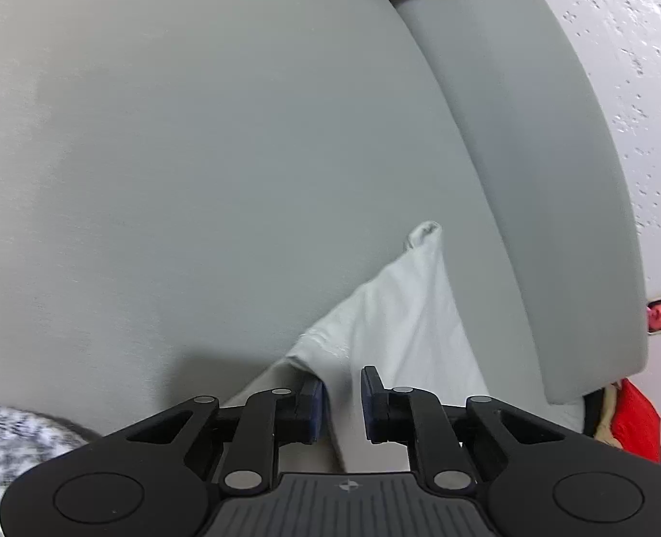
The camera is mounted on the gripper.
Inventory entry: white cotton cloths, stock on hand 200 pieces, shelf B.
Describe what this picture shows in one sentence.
A black two-fingered gripper is at a piece of white cloth on a smooth grey surface, with a curved grey panel to the right and bits of other fabric near the lower edges.
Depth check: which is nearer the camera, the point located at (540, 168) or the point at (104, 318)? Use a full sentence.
Of the point located at (540, 168) and the point at (104, 318), the one in front from the camera's view is the point at (104, 318).
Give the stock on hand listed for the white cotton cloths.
200 pieces
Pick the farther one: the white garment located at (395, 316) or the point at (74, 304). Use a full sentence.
Of the pair the white garment located at (395, 316) and the point at (74, 304), the one farther out is the white garment located at (395, 316).
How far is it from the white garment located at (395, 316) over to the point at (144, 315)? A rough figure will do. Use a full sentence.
The distance from the white garment located at (395, 316) to the point at (144, 315) is 16 cm.
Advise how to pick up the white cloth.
Pinch a raised fold gently between the fingers and lift it slowly.
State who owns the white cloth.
The photo can't tell me that.
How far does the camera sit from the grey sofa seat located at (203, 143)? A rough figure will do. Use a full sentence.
The distance between the camera and the grey sofa seat located at (203, 143) comes out to 18 cm.
